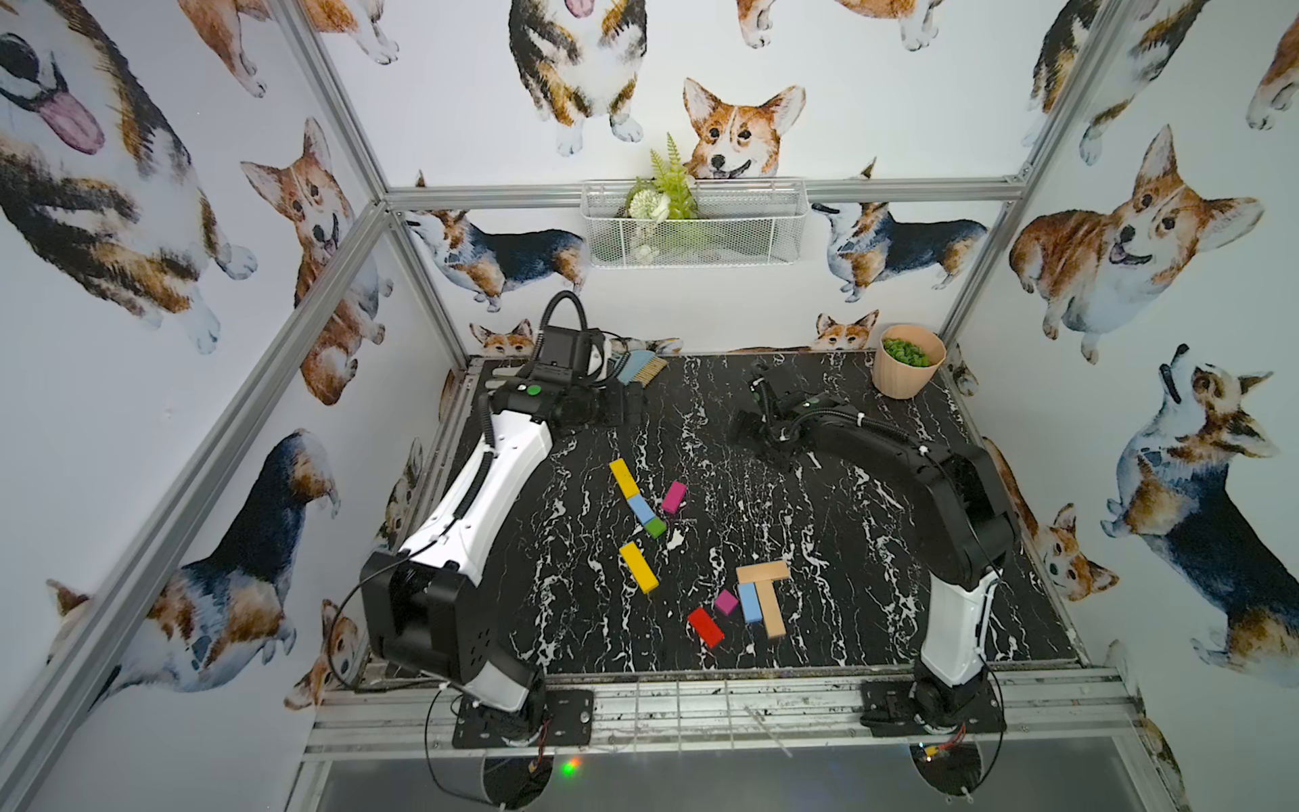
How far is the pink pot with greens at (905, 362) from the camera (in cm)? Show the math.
True size ≈ 12.5 cm
Edges: (875, 354), (935, 371)
Size in the image = √((935 − 875)² + (371 − 354)²) = 62 px
Focal length ≈ 510 px
Distance = focal length × true size ÷ size in the image = 510 × 12.5 ÷ 62 = 102.8 cm
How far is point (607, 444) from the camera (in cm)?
108.3
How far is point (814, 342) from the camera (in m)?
1.268
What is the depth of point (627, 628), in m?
0.838
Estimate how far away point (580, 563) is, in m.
0.914
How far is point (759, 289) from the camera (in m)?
1.142
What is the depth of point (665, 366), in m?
1.230
